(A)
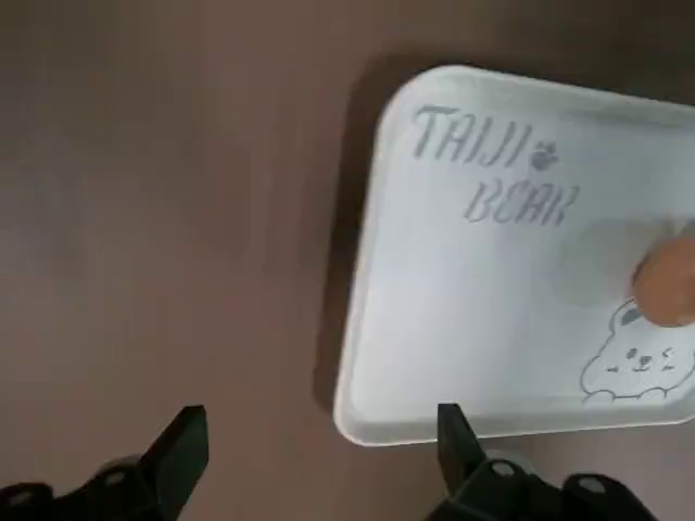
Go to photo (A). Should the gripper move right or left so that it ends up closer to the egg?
right
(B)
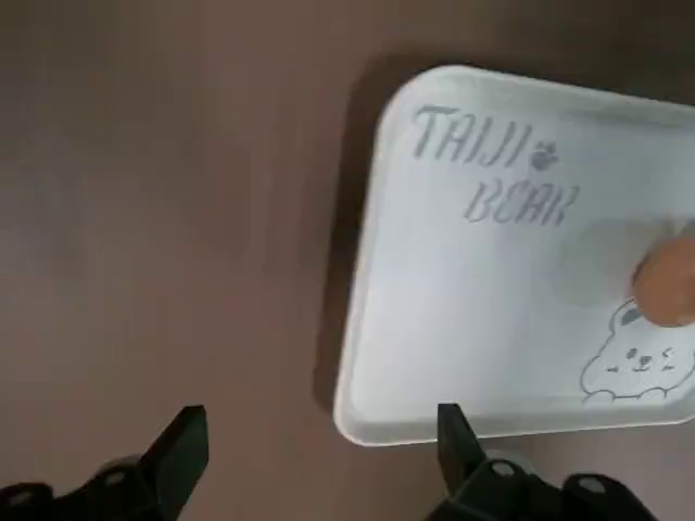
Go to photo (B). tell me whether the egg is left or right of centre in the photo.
right
